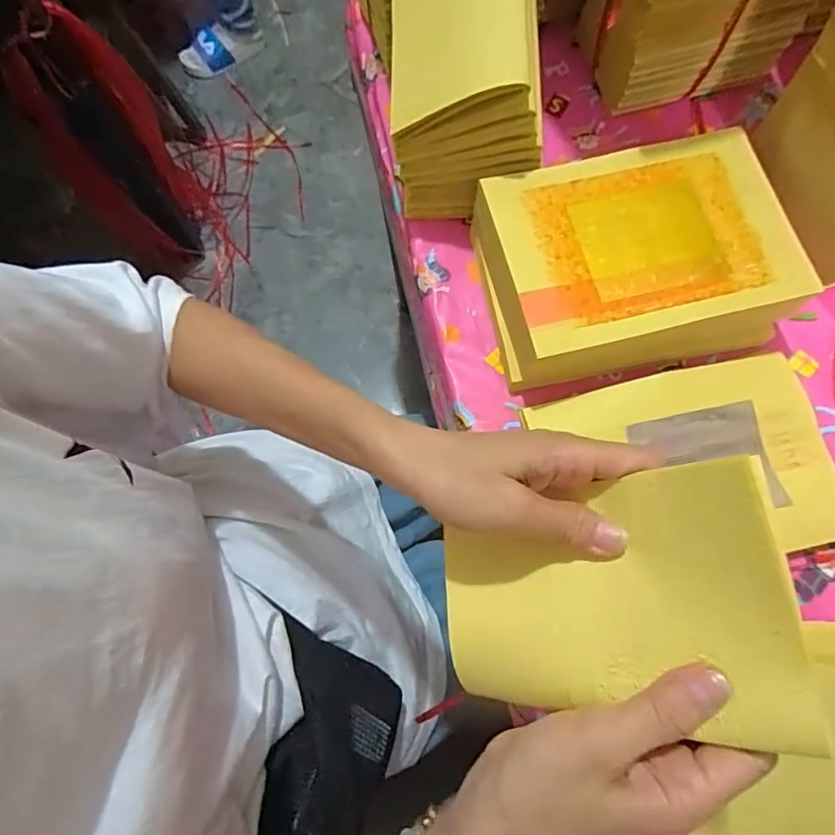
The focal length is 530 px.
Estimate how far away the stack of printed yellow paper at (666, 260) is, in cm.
44.7
